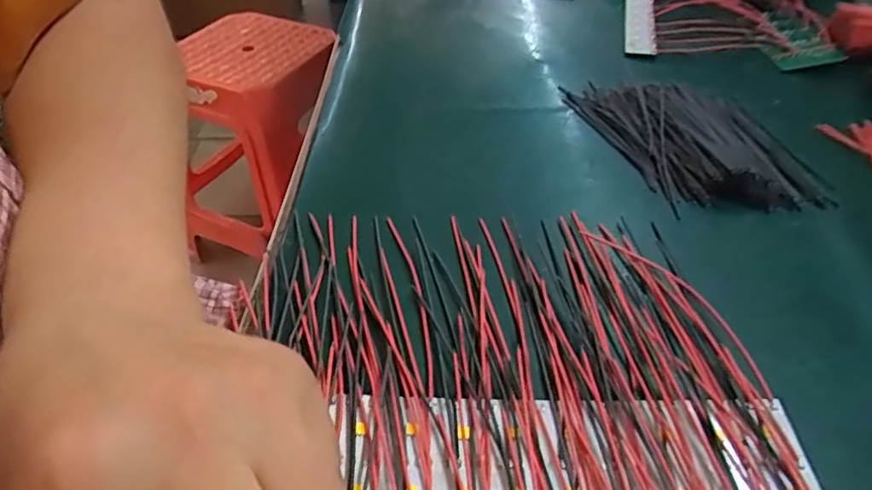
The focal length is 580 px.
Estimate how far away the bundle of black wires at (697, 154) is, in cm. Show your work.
Endpoints: (558, 89), (835, 204)
Physical size ≈ 18.9 cm
Size in the image = √((835 - 558)² + (204 - 89)²) = 300 px
Depth = focal length × physical size / size in the image = 580 × 18.9 / 300 = 36.5 cm
